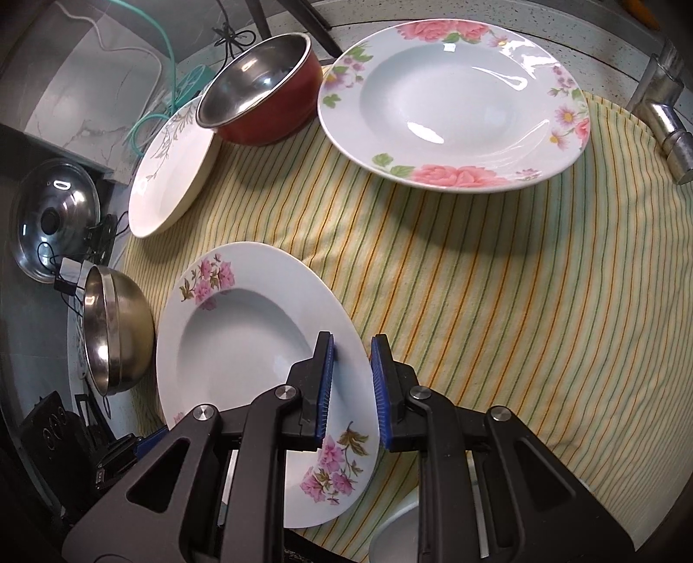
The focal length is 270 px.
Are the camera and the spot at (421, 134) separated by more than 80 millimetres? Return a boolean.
True
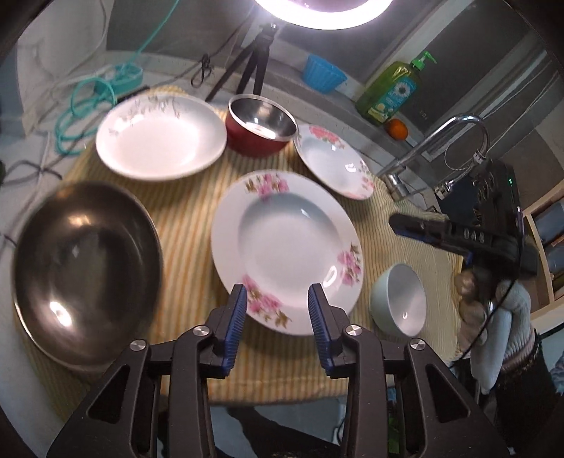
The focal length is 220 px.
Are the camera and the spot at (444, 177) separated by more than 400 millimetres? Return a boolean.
True
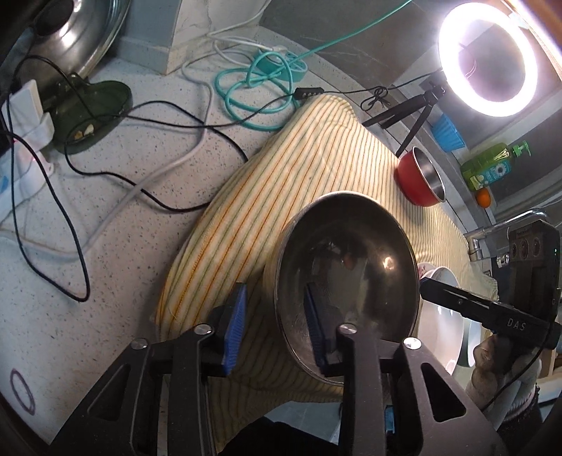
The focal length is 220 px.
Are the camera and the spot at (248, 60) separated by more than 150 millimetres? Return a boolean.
True
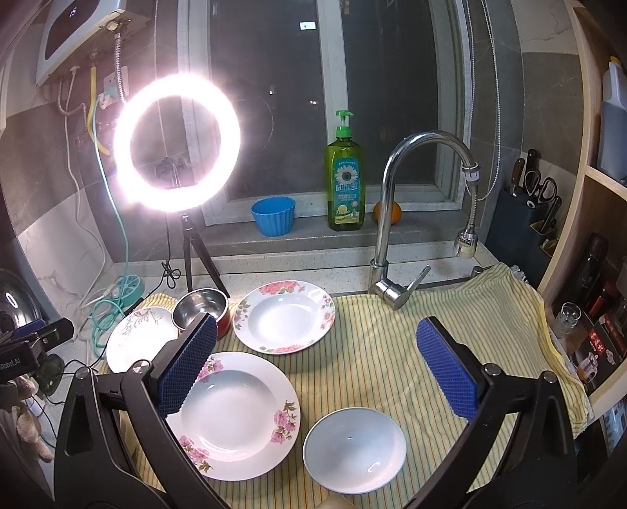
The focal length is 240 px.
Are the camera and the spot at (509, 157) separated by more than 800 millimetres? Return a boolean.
False
